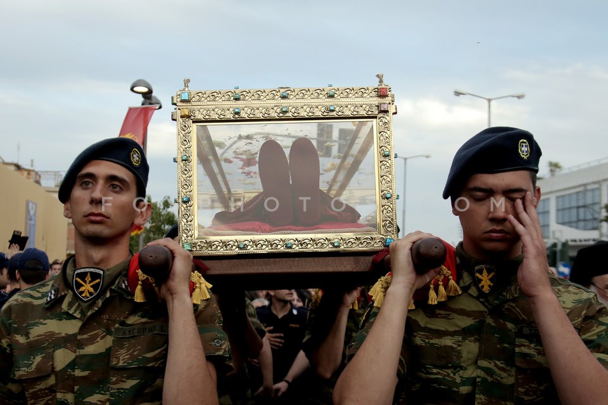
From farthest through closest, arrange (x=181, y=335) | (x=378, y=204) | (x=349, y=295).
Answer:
1. (x=349, y=295)
2. (x=378, y=204)
3. (x=181, y=335)

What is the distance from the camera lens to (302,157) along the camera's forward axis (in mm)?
3387

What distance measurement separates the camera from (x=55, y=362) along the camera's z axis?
271cm

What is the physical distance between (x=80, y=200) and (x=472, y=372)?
1.83 m

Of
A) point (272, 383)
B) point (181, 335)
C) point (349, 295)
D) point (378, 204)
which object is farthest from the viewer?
point (272, 383)

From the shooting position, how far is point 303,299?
8.07 m

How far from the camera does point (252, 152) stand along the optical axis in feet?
11.2

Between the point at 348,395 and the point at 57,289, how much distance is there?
1.43 m

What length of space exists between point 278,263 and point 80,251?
93 centimetres

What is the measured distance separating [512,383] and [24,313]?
2.08 m

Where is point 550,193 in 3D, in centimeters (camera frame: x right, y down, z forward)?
(1959, -73, 5131)

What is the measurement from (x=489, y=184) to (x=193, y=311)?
1.30 metres

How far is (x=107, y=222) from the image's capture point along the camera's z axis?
9.37 ft

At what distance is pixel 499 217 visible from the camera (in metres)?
2.55

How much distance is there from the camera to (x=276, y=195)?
335 centimetres

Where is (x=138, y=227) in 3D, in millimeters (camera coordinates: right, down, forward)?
(-833, 126, 3242)

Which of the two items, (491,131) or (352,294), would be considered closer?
(491,131)

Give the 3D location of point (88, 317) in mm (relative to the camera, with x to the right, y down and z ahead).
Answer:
(-942, 505, 2814)

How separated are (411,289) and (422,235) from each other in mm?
217

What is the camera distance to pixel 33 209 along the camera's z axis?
19.0m

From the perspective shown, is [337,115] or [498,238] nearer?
[498,238]

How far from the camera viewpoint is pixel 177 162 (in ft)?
10.9

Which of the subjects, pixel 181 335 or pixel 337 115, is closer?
pixel 181 335
